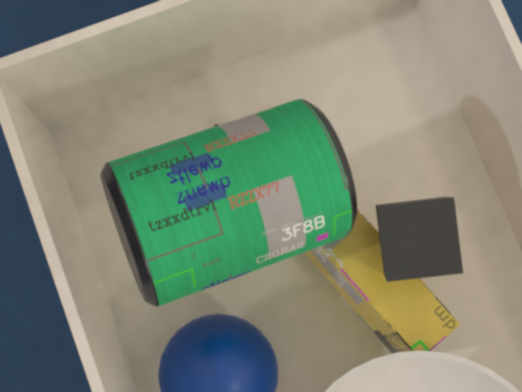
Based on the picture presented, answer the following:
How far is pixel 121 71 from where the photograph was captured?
20.17 inches

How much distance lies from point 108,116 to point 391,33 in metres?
0.190

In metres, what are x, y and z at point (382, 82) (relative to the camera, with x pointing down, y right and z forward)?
(-0.073, 0.078, 0.570)

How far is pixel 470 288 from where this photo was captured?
545mm

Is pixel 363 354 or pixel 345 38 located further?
pixel 345 38

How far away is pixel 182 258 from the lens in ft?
1.323

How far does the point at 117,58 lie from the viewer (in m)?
0.492

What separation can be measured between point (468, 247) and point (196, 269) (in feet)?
0.695

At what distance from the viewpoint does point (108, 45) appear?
471 mm

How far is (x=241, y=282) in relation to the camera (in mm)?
545

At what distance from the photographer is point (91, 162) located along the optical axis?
1.837 feet

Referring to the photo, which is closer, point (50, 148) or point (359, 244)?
point (359, 244)

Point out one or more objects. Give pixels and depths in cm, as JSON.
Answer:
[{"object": "can", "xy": [230, 199], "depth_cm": 40.5}]

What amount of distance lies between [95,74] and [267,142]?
0.449 feet

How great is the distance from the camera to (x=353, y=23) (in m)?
0.578

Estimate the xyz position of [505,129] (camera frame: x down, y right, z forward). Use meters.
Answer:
(-0.038, 0.138, 0.501)

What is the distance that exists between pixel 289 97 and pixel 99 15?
0.447ft
